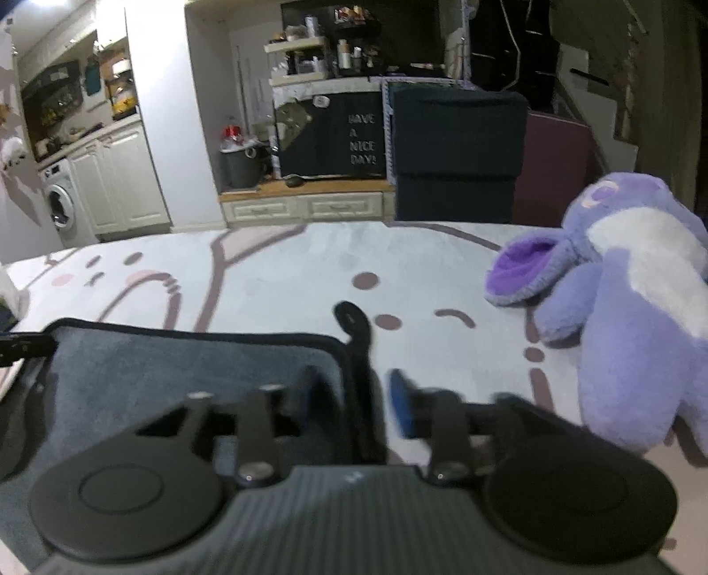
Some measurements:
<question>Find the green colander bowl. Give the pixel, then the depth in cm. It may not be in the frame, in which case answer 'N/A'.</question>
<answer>N/A</answer>
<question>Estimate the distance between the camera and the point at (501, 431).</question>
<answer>6.9 cm</answer>
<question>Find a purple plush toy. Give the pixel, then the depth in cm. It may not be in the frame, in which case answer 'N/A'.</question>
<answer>(629, 292), 12.8 cm</answer>
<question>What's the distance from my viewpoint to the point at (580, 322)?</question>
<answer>15.7 cm</answer>
